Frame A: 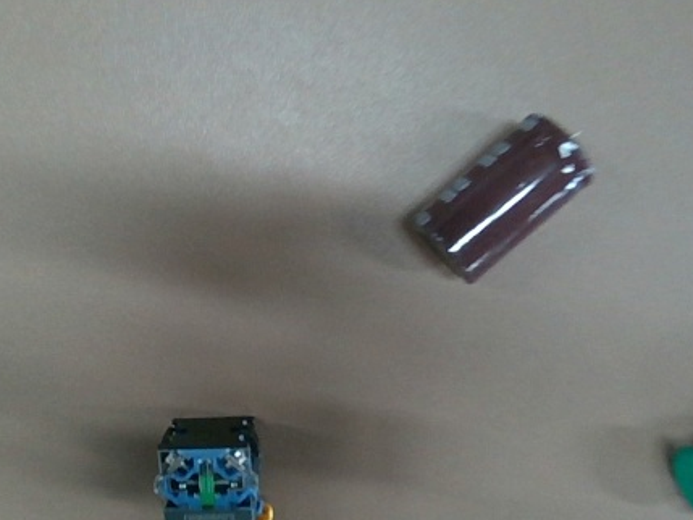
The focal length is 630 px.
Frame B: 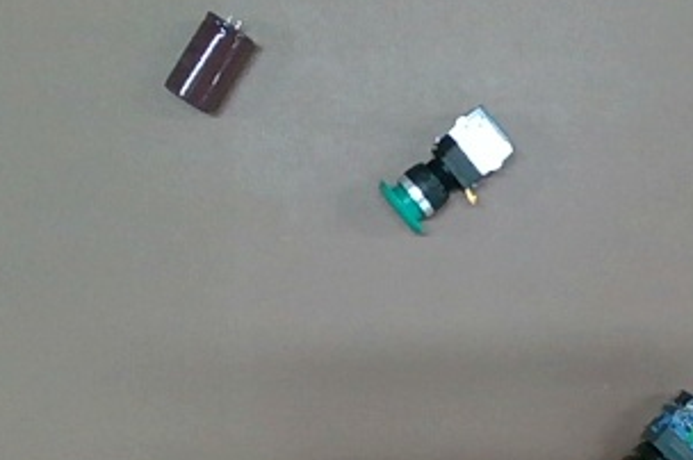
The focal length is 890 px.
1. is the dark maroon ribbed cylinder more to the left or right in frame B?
left
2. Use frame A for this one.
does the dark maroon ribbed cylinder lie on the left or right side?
right
